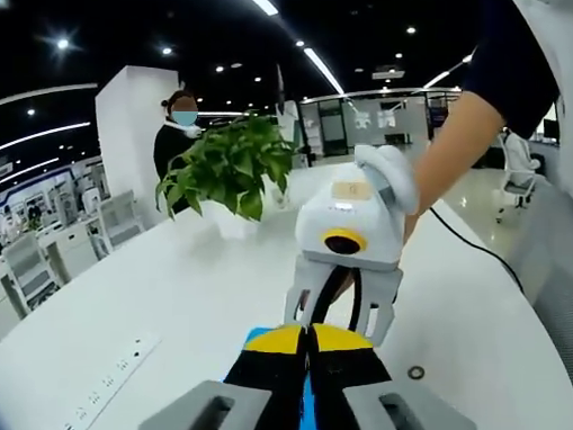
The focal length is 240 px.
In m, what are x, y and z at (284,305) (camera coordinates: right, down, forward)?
(-0.005, 0.145, 0.363)

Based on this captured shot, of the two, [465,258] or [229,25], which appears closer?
[465,258]

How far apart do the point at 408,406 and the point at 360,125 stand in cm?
580.7

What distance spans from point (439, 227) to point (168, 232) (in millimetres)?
924

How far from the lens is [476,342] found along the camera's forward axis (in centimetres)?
18.7

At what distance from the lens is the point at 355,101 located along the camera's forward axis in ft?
16.41

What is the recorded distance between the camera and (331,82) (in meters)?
4.91

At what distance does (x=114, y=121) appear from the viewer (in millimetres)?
2462

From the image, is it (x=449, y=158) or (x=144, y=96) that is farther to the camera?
(x=144, y=96)

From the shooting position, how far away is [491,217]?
6.694 ft

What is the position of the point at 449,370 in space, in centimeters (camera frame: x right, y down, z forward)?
(17.5, 17.2, 17.1)

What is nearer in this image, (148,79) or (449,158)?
(449,158)

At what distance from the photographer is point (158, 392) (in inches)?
8.26

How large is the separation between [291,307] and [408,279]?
26.3 cm

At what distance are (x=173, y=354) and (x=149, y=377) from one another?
0.06 meters

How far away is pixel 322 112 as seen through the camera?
203.57 inches

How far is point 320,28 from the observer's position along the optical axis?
2.91 m

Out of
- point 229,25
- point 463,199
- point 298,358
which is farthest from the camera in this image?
point 463,199

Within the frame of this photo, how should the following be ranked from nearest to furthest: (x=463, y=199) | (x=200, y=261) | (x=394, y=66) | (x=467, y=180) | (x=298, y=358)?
(x=298, y=358) < (x=200, y=261) < (x=463, y=199) < (x=467, y=180) < (x=394, y=66)

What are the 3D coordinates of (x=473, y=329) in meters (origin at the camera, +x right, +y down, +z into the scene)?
(0.237, 0.148, 0.208)

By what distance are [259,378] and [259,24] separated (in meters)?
3.76

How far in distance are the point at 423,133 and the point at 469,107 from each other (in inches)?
230.43

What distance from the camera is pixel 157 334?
321mm
